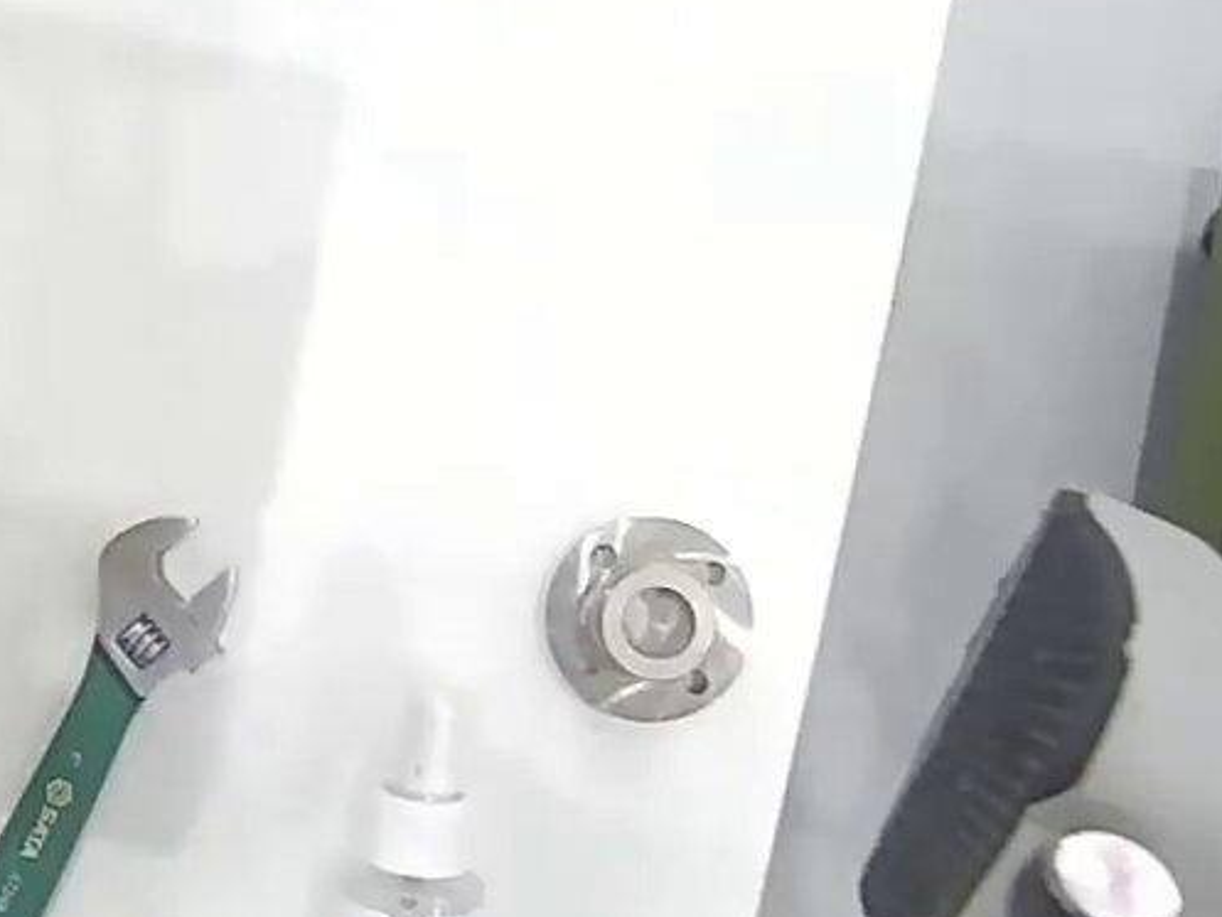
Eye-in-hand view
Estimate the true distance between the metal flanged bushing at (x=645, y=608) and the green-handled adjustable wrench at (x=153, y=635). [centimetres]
13.5 centimetres
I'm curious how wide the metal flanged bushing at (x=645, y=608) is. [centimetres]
5.5 centimetres
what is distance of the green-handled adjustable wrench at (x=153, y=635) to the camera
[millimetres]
328 millimetres
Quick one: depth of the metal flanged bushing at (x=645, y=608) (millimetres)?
309 millimetres
